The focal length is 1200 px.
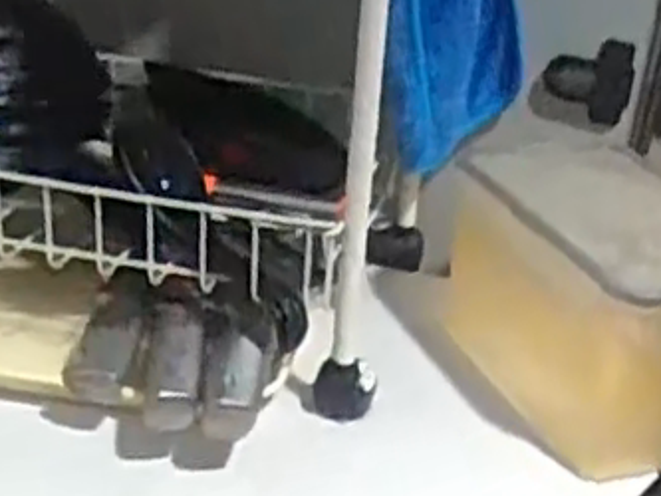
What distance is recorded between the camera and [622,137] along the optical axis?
29.73 inches

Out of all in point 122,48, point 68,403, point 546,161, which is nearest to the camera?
point 68,403

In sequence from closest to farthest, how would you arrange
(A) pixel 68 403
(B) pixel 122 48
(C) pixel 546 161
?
1. (A) pixel 68 403
2. (C) pixel 546 161
3. (B) pixel 122 48

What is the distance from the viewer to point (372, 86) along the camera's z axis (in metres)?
0.58

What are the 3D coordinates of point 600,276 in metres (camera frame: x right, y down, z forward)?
(0.131, 0.014, 0.574)

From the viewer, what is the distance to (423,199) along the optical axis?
79.8 centimetres

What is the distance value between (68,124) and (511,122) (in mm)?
271

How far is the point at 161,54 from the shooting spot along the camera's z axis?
812 millimetres

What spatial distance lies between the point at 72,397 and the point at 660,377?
314 mm

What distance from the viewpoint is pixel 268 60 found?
2.858 ft

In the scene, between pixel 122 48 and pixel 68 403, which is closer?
pixel 68 403

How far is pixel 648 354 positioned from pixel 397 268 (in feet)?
0.71

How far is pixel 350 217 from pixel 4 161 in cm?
21.1

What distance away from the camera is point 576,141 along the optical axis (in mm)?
743

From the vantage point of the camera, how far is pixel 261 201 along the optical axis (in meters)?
0.69

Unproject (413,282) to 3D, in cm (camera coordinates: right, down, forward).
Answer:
(5.6, 2.3, 80.8)

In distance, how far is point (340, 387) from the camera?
0.64m

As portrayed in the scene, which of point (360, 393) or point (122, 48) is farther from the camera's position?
point (122, 48)

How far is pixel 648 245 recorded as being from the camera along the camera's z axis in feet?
1.99

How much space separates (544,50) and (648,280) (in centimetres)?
28.2

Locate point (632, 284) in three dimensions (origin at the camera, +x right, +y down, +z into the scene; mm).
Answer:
(145, 18, 570)

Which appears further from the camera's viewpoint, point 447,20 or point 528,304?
point 447,20

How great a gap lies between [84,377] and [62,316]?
0.11 m
